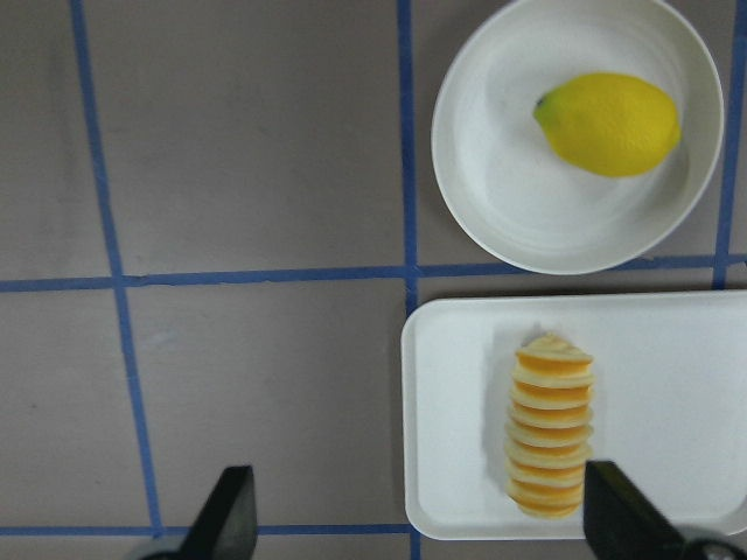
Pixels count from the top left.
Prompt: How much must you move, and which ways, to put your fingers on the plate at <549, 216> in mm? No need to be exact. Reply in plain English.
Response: The move is 108 millimetres right, 82 millimetres up and 225 millimetres forward.

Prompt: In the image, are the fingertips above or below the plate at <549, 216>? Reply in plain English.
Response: The fingertips appear below the plate at <549, 216> in the image.

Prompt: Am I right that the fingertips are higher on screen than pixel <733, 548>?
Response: Yes.

